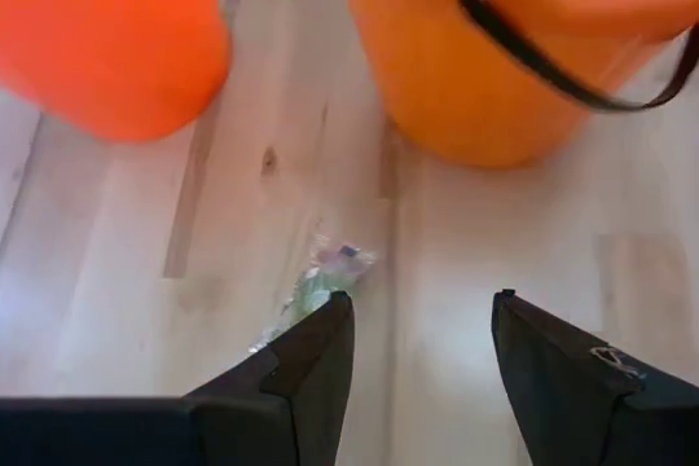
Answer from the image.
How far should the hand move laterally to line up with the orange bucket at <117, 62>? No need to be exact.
Should be 13cm to the left.
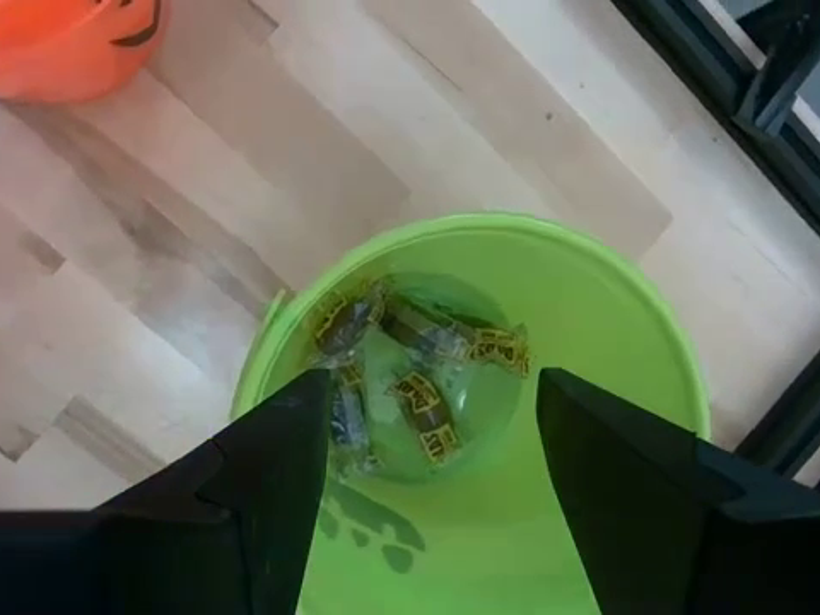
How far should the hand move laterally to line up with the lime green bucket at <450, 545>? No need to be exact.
Should be 1cm to the right.
